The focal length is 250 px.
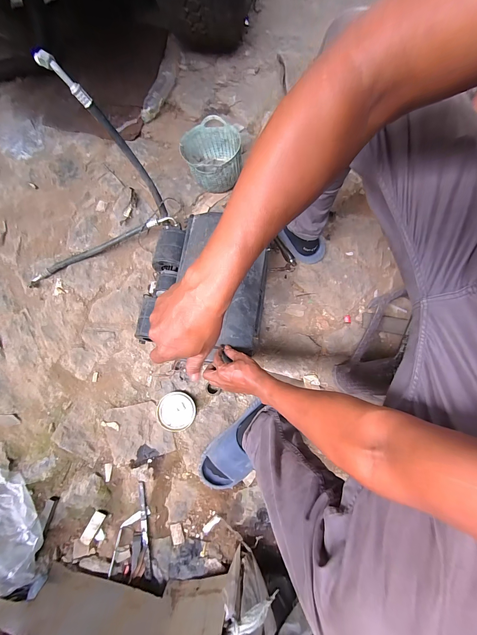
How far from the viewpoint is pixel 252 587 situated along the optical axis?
21.89 inches

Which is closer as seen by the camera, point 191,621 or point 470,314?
point 470,314

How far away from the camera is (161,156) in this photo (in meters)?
0.919

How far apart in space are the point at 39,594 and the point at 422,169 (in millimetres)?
1128

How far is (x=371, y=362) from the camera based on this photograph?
1.904 feet

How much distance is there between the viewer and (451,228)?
34.9cm

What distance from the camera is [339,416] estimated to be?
330 millimetres

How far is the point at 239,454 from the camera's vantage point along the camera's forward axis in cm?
61.8

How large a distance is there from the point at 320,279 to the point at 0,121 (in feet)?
4.154

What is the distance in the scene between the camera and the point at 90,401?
741 millimetres

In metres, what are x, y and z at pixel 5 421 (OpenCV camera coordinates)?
(-0.660, 0.295, 0.724)

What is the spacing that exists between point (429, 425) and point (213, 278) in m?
0.266

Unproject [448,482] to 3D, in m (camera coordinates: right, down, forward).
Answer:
(0.170, 0.134, 0.207)

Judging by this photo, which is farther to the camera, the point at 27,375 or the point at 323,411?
the point at 27,375

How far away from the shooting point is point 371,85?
196mm

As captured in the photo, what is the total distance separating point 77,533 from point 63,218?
933 mm

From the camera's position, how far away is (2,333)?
77.3 centimetres

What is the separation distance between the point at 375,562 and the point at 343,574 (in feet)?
0.119

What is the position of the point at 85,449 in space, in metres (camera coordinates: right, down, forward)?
(-0.423, 0.364, 0.704)

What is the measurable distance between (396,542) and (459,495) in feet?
0.317

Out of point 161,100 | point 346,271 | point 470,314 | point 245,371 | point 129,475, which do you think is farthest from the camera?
point 161,100

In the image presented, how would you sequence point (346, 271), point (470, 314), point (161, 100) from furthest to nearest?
point (161, 100)
point (346, 271)
point (470, 314)

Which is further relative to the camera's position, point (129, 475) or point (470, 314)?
point (129, 475)
